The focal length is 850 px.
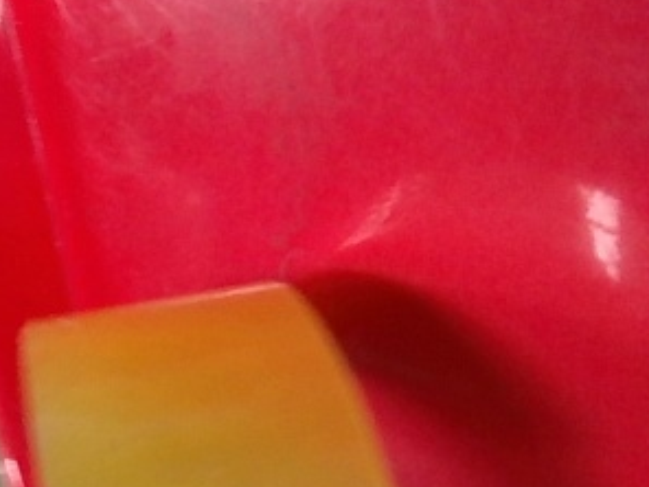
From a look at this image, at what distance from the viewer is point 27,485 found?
10.48 inches

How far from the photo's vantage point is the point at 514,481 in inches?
6.19

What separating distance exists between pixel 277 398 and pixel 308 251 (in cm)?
5.9

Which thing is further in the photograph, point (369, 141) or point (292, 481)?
point (369, 141)

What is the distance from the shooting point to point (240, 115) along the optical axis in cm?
18.3

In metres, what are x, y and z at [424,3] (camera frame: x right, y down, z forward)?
(0.015, -0.038, 0.144)

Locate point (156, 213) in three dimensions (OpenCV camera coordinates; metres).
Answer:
(-0.043, -0.007, 0.216)

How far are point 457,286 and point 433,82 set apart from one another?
35 mm

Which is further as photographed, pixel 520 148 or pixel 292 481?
pixel 520 148

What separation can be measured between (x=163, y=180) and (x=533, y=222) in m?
0.101

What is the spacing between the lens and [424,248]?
15.8 cm

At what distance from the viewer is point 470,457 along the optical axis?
0.163 metres

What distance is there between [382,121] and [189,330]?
0.169 ft

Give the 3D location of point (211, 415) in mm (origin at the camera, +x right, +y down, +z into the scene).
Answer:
(-16, 25, 121)

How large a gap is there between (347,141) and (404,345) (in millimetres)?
41

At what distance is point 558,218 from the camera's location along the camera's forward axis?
5.42 inches

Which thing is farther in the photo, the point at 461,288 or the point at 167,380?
the point at 461,288

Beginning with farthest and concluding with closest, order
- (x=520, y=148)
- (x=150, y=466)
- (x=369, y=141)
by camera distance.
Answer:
(x=369, y=141)
(x=520, y=148)
(x=150, y=466)

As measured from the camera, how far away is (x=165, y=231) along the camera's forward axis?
215 mm

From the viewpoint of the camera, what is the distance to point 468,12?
0.457 feet

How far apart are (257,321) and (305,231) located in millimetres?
43

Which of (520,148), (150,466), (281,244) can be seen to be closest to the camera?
(150,466)

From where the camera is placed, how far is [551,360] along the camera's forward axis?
145 mm
